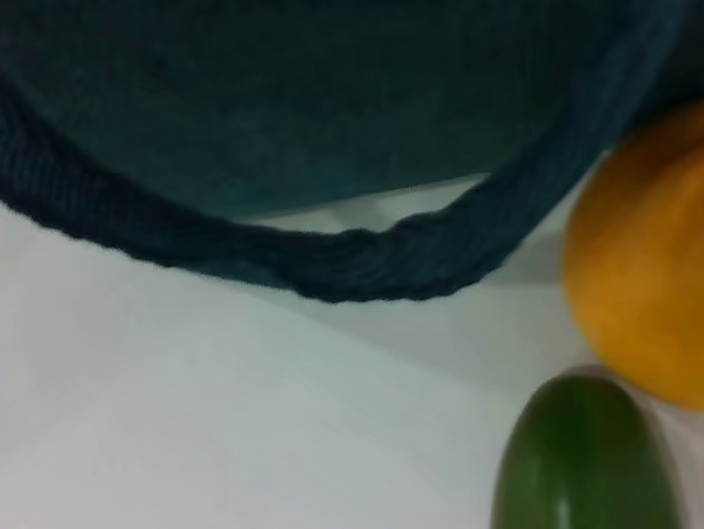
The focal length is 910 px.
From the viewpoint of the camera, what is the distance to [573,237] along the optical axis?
0.22 m

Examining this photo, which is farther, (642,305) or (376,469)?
(376,469)

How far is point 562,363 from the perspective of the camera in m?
0.26

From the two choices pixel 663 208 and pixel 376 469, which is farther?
pixel 376 469

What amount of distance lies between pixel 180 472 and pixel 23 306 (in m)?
0.07

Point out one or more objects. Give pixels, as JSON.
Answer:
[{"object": "handle", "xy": [350, 262]}]

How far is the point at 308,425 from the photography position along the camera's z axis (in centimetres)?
26.9

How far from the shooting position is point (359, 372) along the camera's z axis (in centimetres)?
27.0

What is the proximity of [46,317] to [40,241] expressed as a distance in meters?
0.03

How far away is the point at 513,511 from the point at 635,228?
76 mm

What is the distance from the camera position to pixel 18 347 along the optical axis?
0.29 m

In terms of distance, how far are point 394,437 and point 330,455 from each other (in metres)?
0.02

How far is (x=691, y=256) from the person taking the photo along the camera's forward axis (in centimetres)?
19.1

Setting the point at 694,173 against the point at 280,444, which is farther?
the point at 280,444

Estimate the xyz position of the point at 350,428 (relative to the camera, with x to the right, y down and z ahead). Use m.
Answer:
(0.000, 0.047, 0.267)

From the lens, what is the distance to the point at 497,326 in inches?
10.46

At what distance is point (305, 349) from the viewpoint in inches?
10.83

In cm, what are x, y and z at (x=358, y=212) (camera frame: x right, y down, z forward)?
(0.2, -1.5, 26.8)
